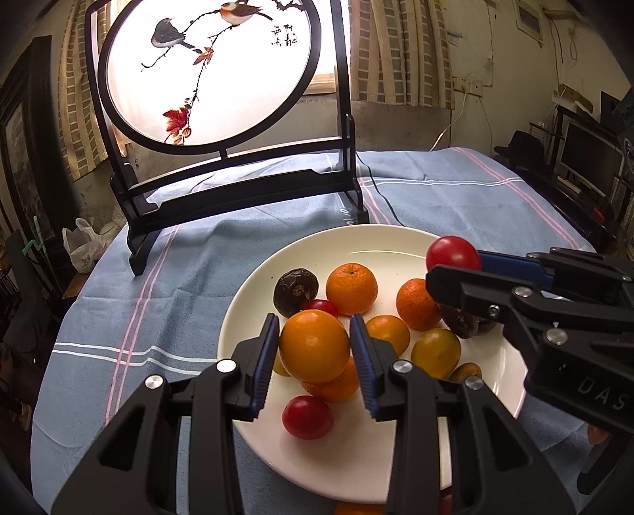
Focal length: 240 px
Q1. distance camera the blue striped tablecloth at 159,317
Use centimetres. Use a full sentence.
A1. The z-distance from the camera to the blue striped tablecloth at 159,317 is 22.5cm.

Q2. Give the depth of the red fruit at 452,252 relative to the camera. Use centimetres. Use a full sentence.
A2. Looking through the camera, the red fruit at 452,252 is about 10.0cm away.

Q3. Depth estimate for the white plate at 380,246, please. Use centimetres. Use a full sentence.
A3. Measured from the camera, the white plate at 380,246 is 25.8cm away.

Q4. the depth at the round bird painting at 206,67, in centimetres? Use a full sentence.
A4. The round bird painting at 206,67 sits 20.7cm from the camera.

Q5. Is the dark wrinkled fruit at 295,291 more in the foreground than pixel 249,121? Write 1 for yes and 0 for no.
A5. 1

